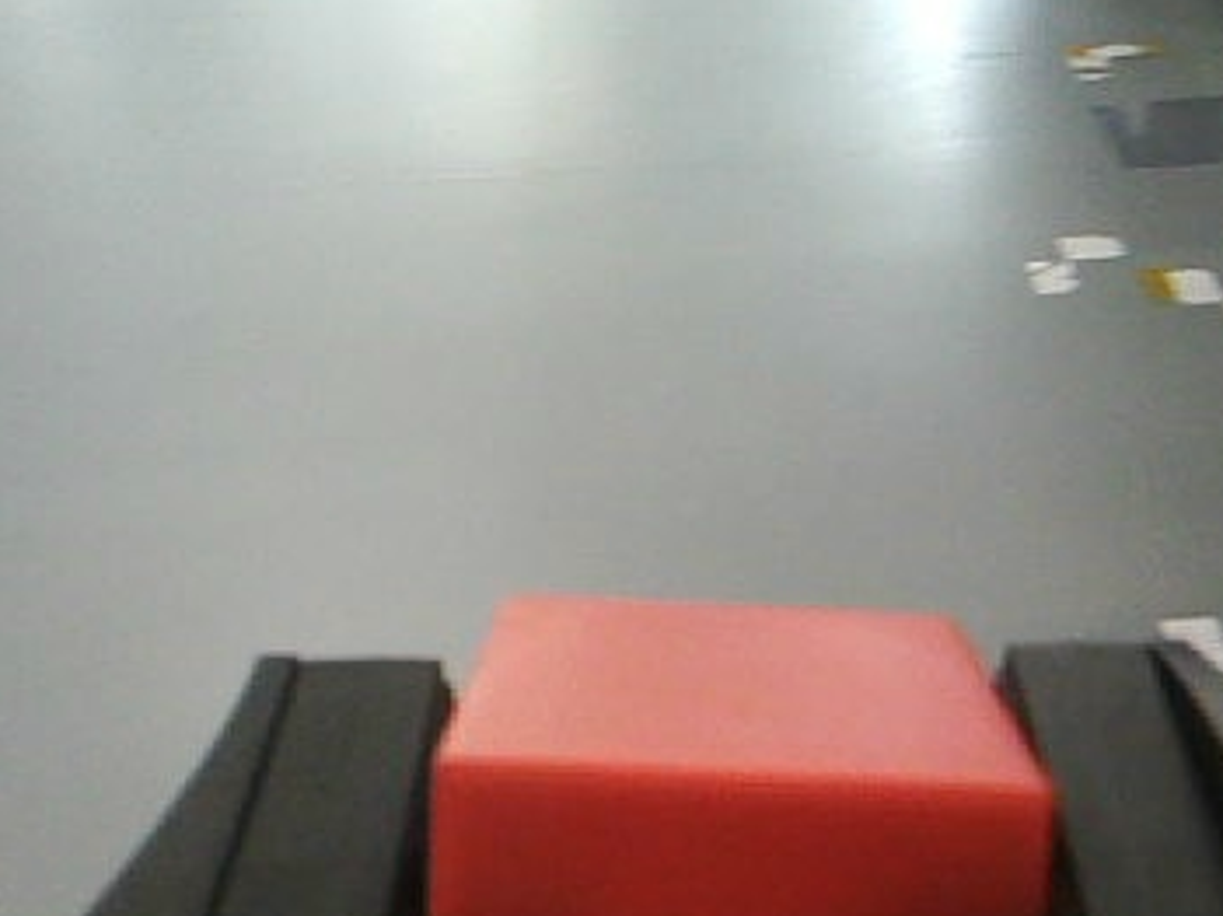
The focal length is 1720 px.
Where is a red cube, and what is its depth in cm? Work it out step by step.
Position in the image: (742, 840)
Opposite edges: (431, 895), (1046, 895)
Size in the image = 1046 - 431 = 615 px
Physical size ≈ 3.3 cm
Distance = focal length · physical size / size in the image = 1720 · 3.3 / 615 = 9.2 cm
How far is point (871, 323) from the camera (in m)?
1.91
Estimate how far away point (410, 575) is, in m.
1.61
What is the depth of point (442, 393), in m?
1.85
